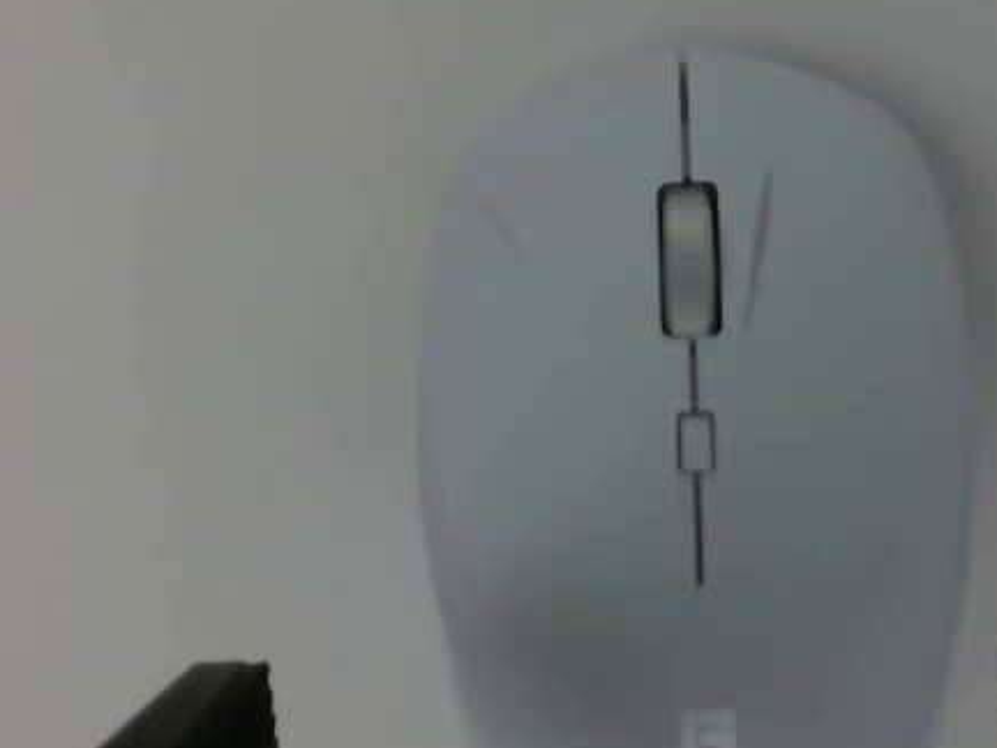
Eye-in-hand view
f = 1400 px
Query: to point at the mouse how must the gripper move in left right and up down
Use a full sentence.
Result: You point straight at the mouse after moving 2 millimeters right and 10 millimeters up.
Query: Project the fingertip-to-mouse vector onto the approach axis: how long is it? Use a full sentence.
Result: Along the tool axis, the mouse sits beyond the tool tip by 21 millimeters.
